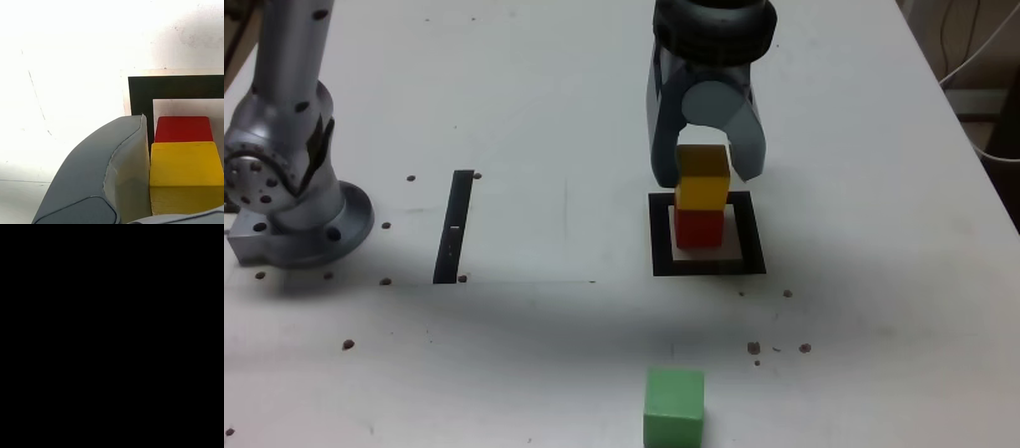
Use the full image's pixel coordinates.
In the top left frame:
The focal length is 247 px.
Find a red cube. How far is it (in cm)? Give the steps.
Pixel: (181, 127)
Edge pixels: (156, 129), (210, 129)
Size in the image = 210 - 156 = 54 px
Physical size: about 3.9 cm
Depth = focal length * physical size / size in the image = 247 * 3.9 / 54 = 17.8 cm
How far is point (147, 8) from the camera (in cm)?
16.1
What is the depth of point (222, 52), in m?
0.17
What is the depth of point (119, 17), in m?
0.17
